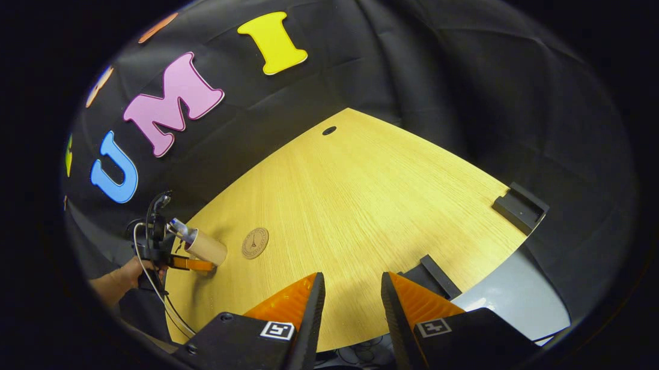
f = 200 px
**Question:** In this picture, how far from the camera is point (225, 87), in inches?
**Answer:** 20.9

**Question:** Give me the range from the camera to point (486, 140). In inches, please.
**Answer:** 18.8

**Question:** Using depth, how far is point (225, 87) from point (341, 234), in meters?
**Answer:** 0.674

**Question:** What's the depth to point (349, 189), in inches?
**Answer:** 14.9

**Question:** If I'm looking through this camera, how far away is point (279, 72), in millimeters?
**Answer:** 576

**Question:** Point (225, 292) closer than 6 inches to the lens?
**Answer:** Nope.

